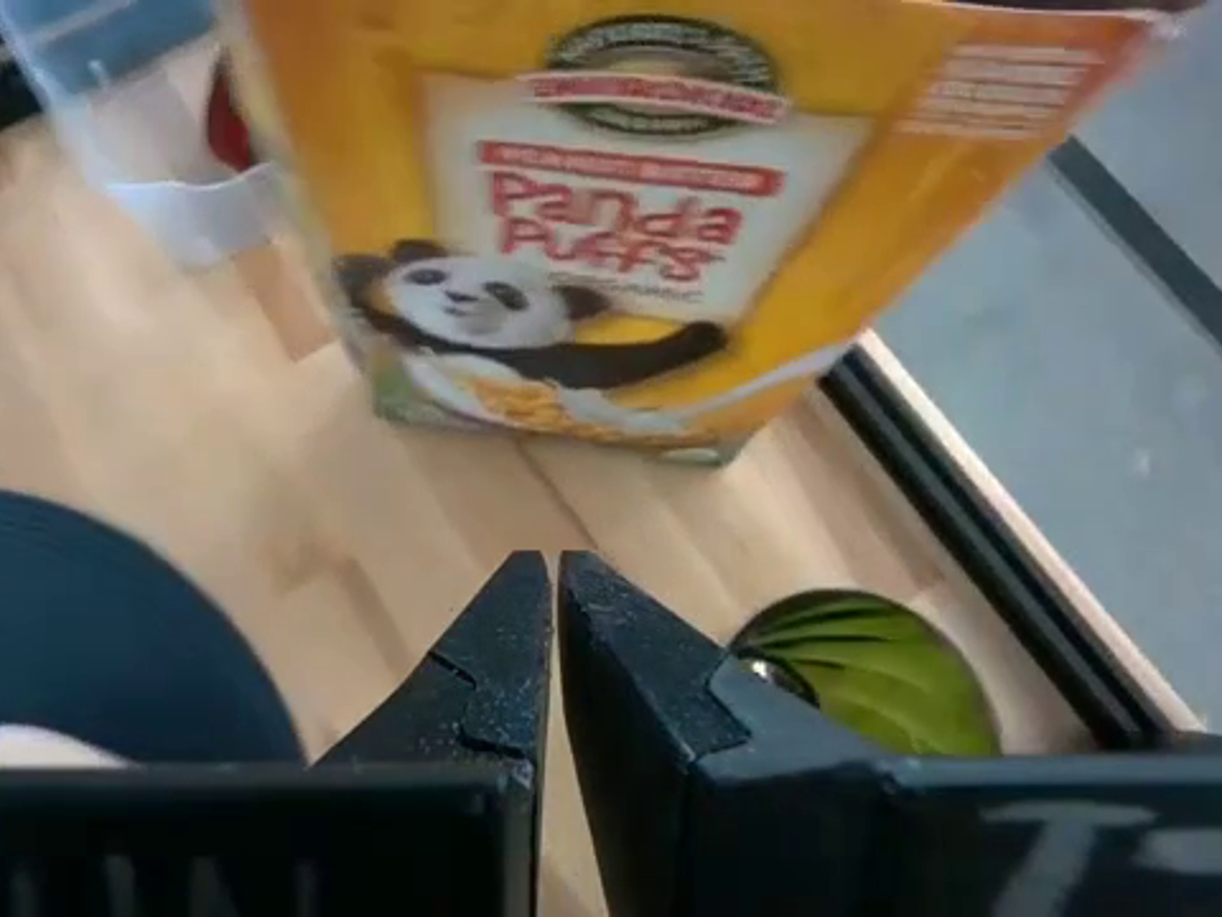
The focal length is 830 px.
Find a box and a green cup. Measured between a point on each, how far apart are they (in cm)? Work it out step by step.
Box: pixel (698, 205), depth ≈ 19.7 cm
Green cup: pixel (856, 671), depth ≈ 25.4 cm
Difference across the image ≈ 14.0 cm
Depth difference = 25.4 - 19.7 = 5.7 cm
Straight-line distance = √(difference across the image² + depth difference²) = √(14.0² + 5.7²) = 15.1 cm
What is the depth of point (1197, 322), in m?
1.358
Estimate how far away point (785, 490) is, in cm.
38.8
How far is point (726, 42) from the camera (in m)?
0.148
